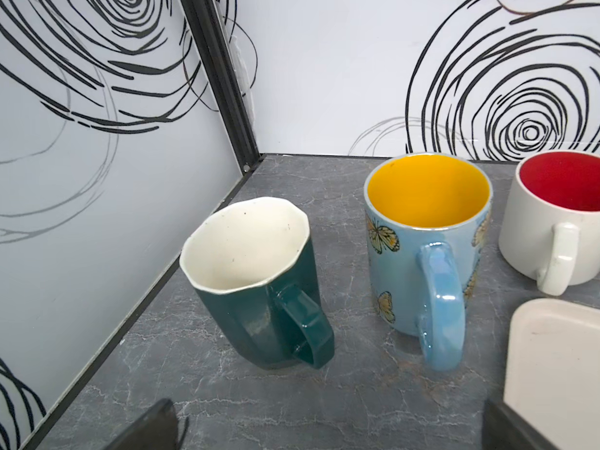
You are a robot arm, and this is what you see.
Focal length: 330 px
**In standard image coordinates, where y grows downward, which of the white mug @ (574,195) or the handle @ (442,322) has the larger y value?
A: the white mug B: the handle**
B

**Where would you grab the handle @ (442,322), its left or right side, to pull it in toward the middle of the image?
A: right B: left**
B

**If a photographer sorted just the white mug @ (574,195) and the handle @ (442,322) into near and far layers, would the white mug @ (574,195) go in the foreground or the background?
A: the background B: the foreground**
A

**Suppose the wrist-camera picture is spun 180 degrees. Of the handle @ (442,322) or the white mug @ (574,195), which ends up closer to the image's top?
A: the white mug B: the handle**
B

**Suppose the white mug @ (574,195) stays put and the handle @ (442,322) is blown toward it. Would the handle @ (442,322) drift to the right in the photo?
A: yes B: no**
A

**Which of the white mug @ (574,195) or the handle @ (442,322) could a straight wire from the camera reach using the shorter length?
A: the handle B: the white mug**
A

